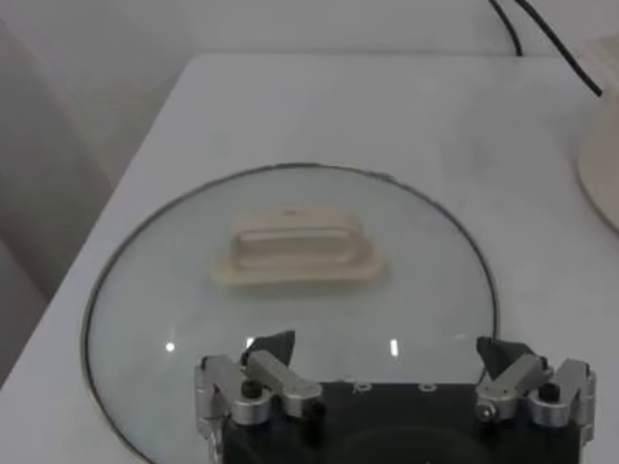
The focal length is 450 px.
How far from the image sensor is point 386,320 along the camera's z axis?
1.009 ft

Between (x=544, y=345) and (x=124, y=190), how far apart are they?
37.4 cm

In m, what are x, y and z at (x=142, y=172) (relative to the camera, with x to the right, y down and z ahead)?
(-0.157, -0.057, 0.451)

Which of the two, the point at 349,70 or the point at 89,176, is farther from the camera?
the point at 89,176

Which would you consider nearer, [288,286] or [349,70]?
[288,286]

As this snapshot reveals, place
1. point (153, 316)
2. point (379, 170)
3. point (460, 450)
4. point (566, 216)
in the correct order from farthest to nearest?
point (379, 170) → point (566, 216) → point (153, 316) → point (460, 450)

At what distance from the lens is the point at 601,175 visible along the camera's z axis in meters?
0.37

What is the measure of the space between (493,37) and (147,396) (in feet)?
2.00

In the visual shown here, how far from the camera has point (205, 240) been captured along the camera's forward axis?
1.209ft

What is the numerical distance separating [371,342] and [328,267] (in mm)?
57

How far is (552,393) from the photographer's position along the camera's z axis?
0.467 ft

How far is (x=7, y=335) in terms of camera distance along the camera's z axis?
0.78m

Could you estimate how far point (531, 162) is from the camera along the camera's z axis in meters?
0.44

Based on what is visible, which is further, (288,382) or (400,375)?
(400,375)

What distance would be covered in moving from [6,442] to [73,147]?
57.3 cm

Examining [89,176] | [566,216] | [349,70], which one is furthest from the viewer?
[89,176]

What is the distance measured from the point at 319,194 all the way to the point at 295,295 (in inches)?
4.40

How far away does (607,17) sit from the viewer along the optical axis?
0.57 metres

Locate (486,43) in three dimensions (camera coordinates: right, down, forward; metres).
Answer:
(0.251, -0.267, 0.614)

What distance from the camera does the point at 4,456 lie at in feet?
0.87

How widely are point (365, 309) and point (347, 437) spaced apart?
0.18m

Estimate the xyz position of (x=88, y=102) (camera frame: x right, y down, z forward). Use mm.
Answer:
(-317, -188, 694)

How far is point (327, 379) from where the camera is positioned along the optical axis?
282 millimetres
